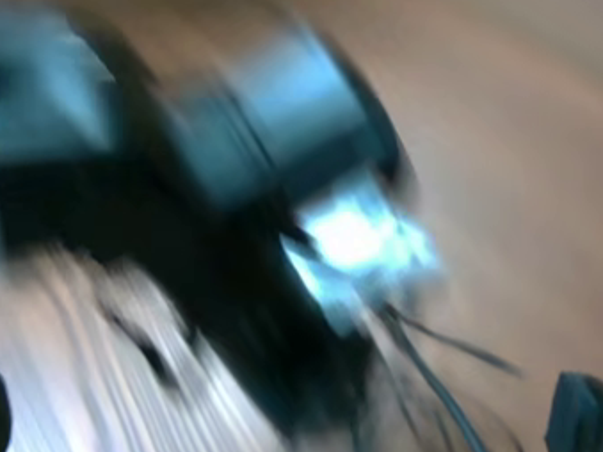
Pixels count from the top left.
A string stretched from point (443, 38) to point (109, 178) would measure sixty-four centimetres.
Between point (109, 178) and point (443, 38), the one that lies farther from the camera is point (443, 38).
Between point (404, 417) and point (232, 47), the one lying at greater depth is point (232, 47).
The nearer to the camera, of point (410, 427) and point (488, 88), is point (410, 427).
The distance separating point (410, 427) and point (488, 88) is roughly forty centimetres.
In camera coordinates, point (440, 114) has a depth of sixty-six centimetres.
